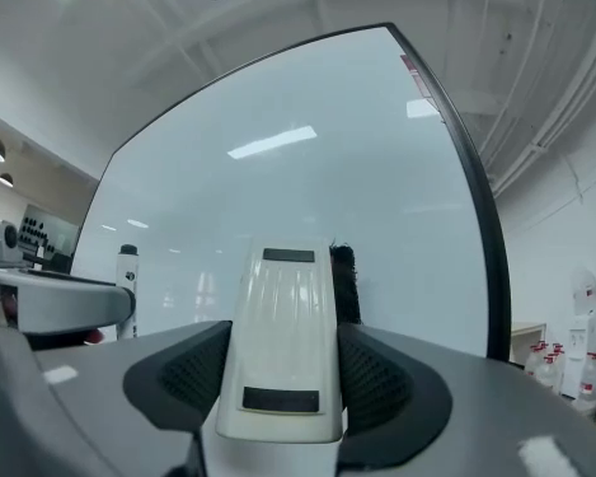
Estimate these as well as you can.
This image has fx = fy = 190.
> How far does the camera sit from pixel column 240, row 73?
approx. 0.397 m
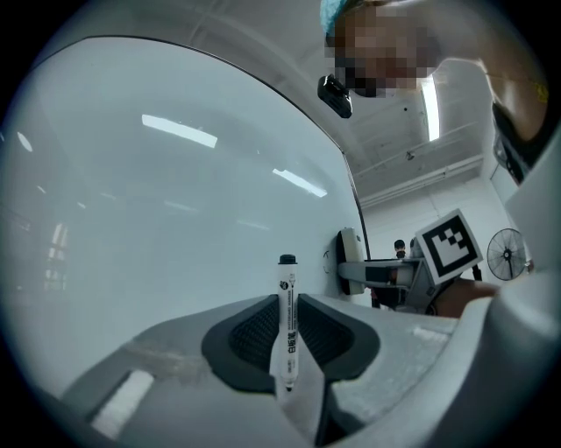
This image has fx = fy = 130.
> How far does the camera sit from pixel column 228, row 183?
approx. 0.141 m
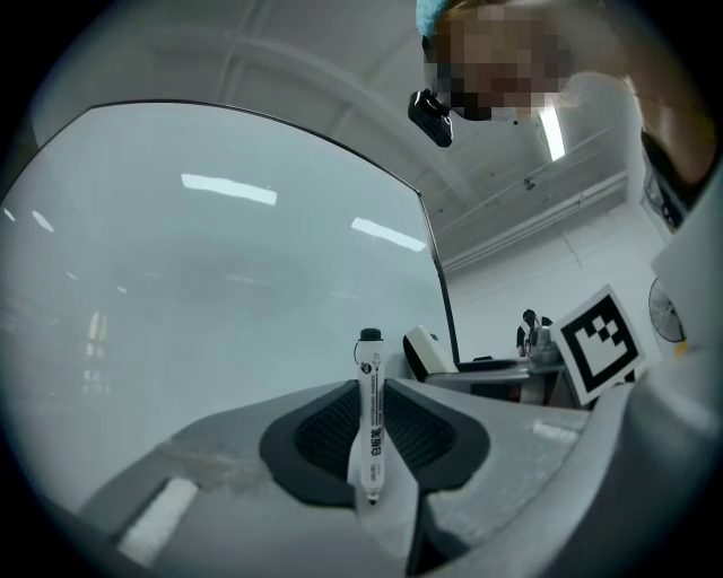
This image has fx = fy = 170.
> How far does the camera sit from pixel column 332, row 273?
approx. 0.246 m
